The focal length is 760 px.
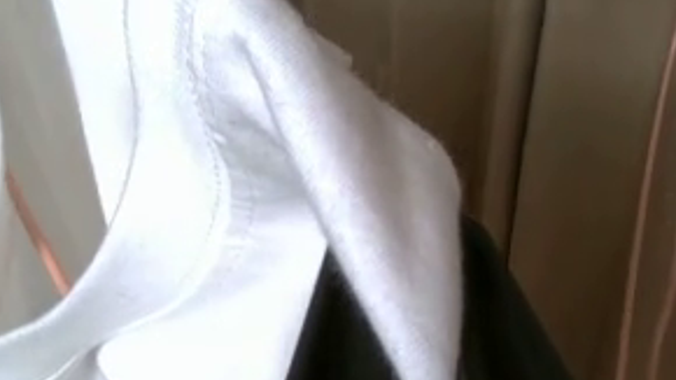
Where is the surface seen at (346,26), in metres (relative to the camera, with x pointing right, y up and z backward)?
(0.010, 0.208, -0.987)

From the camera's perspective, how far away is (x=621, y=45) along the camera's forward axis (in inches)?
30.60

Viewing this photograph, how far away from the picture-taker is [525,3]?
31.76 inches

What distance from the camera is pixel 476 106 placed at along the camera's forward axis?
931mm

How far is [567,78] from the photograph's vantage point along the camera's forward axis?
848mm

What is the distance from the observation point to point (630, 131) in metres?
0.827

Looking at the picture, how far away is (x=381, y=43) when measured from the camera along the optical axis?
3.173 ft

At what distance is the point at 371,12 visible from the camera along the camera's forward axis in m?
0.946

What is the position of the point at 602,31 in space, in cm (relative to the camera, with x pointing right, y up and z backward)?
(27.3, 16.2, -78.5)

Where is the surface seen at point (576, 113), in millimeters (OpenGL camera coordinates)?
(273, 87, -864)

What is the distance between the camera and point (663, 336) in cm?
96.7

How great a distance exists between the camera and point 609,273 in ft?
3.171
